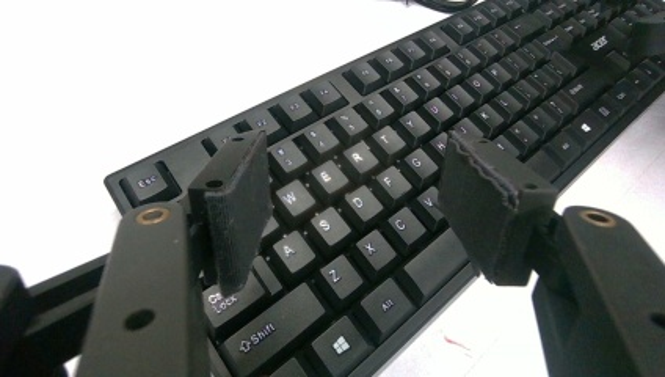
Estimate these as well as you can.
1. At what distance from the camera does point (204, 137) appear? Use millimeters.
158
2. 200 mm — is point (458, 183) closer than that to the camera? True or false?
true
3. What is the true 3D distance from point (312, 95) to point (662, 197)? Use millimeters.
221
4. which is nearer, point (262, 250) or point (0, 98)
point (262, 250)
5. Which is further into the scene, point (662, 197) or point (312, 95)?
point (662, 197)
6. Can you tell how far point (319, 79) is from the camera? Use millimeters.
186
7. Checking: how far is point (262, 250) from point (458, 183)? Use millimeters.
82
